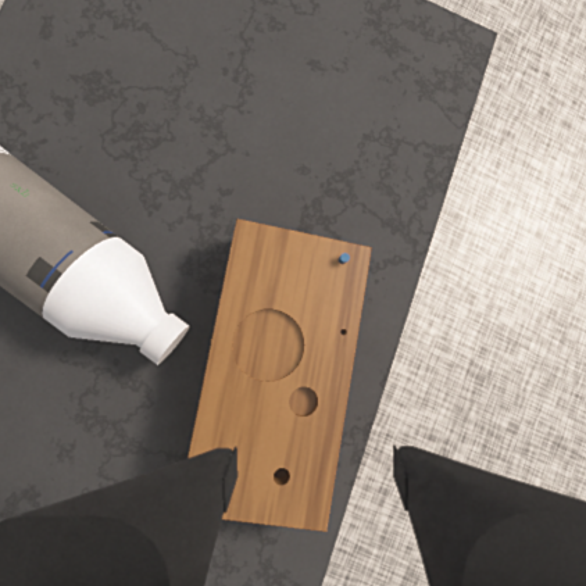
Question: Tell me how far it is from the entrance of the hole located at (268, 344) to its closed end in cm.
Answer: 0.4

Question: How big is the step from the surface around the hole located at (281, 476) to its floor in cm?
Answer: 1.5

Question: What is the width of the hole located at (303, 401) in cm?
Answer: 1.8

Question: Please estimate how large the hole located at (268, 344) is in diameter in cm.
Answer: 4.4

